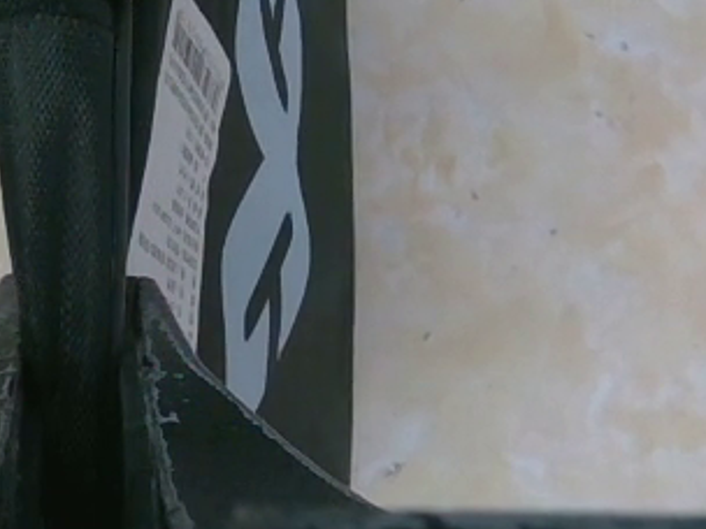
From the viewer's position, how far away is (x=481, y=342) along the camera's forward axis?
1.146 feet

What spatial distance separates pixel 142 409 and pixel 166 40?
0.058 metres

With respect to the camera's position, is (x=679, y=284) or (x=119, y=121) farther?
(x=679, y=284)

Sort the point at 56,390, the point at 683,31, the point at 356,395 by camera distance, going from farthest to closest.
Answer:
the point at 683,31 > the point at 356,395 > the point at 56,390

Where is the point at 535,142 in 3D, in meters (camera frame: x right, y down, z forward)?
(0.058, -0.041, 0.350)

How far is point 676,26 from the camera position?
360mm

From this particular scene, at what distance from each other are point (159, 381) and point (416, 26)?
0.832ft

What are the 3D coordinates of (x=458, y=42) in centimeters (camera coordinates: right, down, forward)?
(3.3, -7.3, 34.0)

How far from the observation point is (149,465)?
0.083 metres

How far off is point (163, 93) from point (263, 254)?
2.87 inches

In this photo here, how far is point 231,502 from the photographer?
0.250 ft

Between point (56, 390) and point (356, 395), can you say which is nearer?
point (56, 390)

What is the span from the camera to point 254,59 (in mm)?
190

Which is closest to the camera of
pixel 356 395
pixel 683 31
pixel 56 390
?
pixel 56 390

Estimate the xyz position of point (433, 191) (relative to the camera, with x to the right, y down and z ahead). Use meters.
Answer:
(0.024, -0.024, 0.341)

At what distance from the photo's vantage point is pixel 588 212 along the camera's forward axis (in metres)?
0.356

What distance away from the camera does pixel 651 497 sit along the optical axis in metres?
0.368

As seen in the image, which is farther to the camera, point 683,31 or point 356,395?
point 683,31

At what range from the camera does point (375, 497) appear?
13.52 inches

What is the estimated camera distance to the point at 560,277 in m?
0.355

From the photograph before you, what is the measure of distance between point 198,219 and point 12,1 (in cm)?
6.0

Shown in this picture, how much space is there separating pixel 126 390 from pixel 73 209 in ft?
0.067

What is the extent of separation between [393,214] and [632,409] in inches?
4.05
